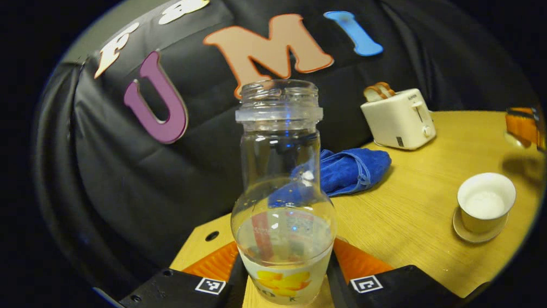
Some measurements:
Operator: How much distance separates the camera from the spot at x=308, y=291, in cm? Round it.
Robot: 8 cm, roughly.
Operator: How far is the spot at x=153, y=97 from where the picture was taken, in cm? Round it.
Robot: Close to 43 cm.
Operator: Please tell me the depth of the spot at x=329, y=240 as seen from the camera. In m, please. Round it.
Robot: The depth is 0.08 m.
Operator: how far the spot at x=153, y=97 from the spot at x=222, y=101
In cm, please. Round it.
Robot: About 25 cm, straight-line.
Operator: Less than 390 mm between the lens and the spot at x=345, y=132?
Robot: No.
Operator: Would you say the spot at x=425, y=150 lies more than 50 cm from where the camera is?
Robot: No.
